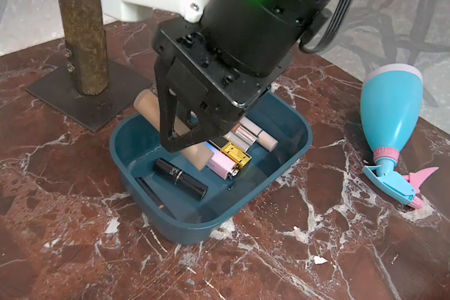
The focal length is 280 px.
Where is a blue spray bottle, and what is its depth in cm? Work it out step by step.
Pixel: (393, 83)
Endpoints: (395, 63), (401, 203)
Size in pixels = √((401 - 395)² + (203 - 63)²) = 140 px
Actual size ≈ 21.0 cm
Distance = focal length × actual size / size in pixels = 280 × 21.0 / 140 = 42.0 cm
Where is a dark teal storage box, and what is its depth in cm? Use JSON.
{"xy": [137, 148], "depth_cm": 37.4}
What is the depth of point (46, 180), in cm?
35.3
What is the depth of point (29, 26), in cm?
52.1
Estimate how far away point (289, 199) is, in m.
0.383
